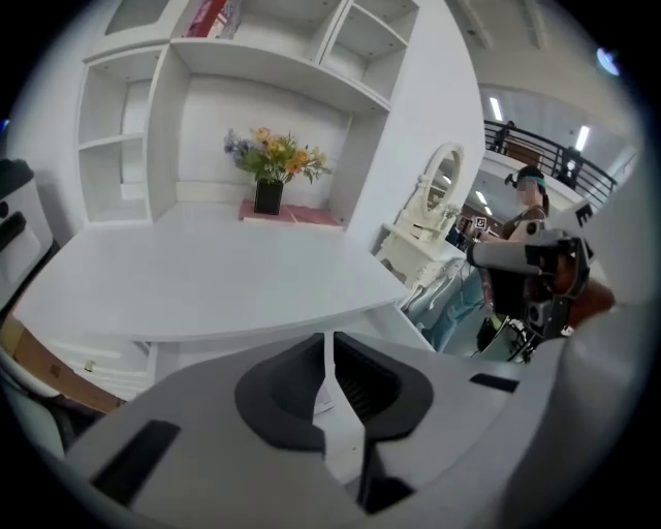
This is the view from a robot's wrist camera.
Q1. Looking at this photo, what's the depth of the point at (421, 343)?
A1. 34.7 cm

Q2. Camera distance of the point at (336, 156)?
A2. 65.8 cm

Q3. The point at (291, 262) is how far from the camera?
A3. 37.0 cm

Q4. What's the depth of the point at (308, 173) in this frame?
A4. 43.8 cm

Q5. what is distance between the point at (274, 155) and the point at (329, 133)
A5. 40.3 cm

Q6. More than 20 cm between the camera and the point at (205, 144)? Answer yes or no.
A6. yes

